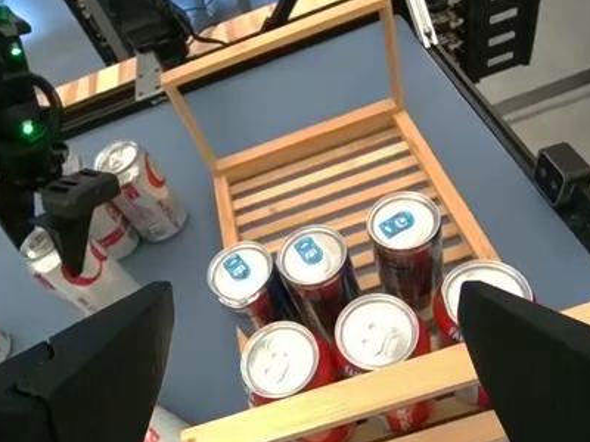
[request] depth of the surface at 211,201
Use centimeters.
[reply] 62.2
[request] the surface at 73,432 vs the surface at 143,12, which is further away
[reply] surface at 143,12
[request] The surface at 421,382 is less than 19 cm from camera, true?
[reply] no
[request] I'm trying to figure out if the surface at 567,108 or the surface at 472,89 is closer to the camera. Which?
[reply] surface at 472,89
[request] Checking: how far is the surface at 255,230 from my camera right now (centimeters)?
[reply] 56.5
